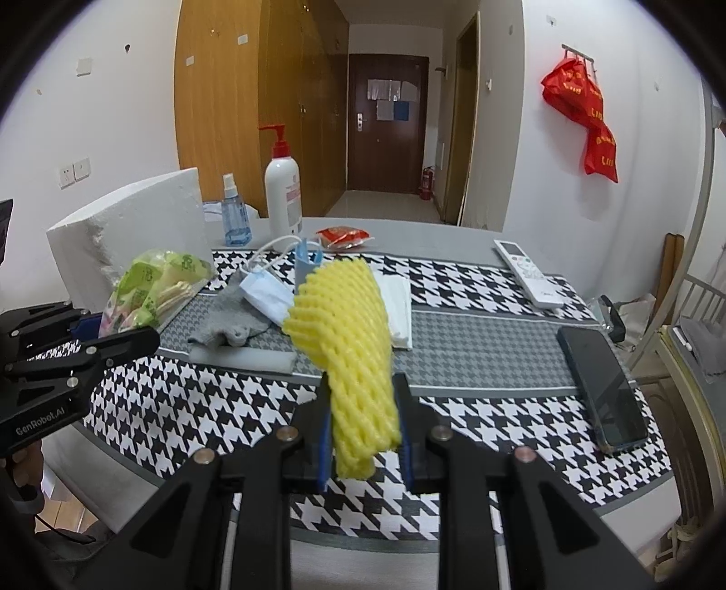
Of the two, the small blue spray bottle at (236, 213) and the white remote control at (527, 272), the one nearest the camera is the white remote control.
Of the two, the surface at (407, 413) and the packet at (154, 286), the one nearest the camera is the surface at (407, 413).
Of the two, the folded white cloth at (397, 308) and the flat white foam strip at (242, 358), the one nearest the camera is the flat white foam strip.
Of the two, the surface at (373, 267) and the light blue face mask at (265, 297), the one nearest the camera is the light blue face mask at (265, 297).
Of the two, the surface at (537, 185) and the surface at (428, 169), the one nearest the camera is the surface at (537, 185).
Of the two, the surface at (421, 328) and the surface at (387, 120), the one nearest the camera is the surface at (421, 328).
